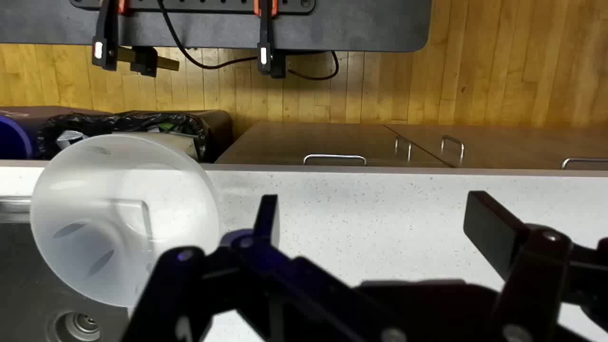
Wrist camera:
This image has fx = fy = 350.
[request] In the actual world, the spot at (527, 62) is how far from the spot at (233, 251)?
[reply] ~1.451 m
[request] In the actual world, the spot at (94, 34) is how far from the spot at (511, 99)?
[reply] ~1.323 m
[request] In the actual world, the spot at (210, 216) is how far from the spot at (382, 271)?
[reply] ~0.253 m
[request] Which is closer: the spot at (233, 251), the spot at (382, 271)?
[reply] the spot at (233, 251)
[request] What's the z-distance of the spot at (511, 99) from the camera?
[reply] ~1.277 m
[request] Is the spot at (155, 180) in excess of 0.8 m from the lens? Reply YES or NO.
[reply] NO
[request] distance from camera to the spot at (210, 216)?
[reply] ~0.466 m
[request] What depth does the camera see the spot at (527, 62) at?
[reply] ~1.243 m
